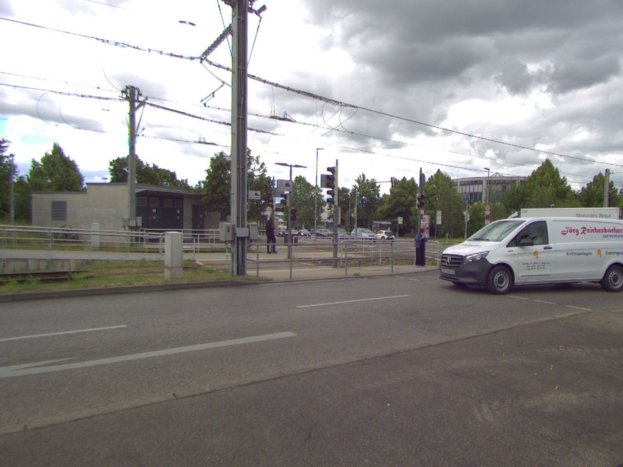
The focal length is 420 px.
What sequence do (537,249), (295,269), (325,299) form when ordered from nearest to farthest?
(325,299), (537,249), (295,269)

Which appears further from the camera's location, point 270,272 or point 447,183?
point 447,183

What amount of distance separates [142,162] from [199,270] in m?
43.8

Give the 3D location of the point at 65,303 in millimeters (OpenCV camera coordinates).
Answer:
(-4476, 1227, 7796)

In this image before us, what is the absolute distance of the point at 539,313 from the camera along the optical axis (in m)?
6.68

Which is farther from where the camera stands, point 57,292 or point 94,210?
point 94,210

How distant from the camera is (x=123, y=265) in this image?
13.9m

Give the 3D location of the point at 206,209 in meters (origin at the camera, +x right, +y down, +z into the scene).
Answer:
(-9.03, -1.98, 36.31)

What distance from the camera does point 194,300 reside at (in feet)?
26.8

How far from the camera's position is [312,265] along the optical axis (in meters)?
15.3

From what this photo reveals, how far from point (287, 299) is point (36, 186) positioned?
1400 inches

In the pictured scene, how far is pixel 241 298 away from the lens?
846 cm

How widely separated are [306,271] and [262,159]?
2290cm

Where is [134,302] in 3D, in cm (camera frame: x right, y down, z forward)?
(-331, 124, 795)

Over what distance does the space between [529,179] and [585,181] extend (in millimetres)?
10064

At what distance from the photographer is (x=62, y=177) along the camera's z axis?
139 feet

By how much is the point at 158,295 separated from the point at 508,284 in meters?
8.09

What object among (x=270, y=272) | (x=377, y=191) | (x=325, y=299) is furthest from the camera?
(x=377, y=191)

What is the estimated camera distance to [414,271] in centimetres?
1370

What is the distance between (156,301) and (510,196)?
67.6 m

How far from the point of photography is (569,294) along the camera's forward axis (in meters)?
9.40

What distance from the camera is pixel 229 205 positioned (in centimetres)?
1186

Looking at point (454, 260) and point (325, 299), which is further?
point (454, 260)
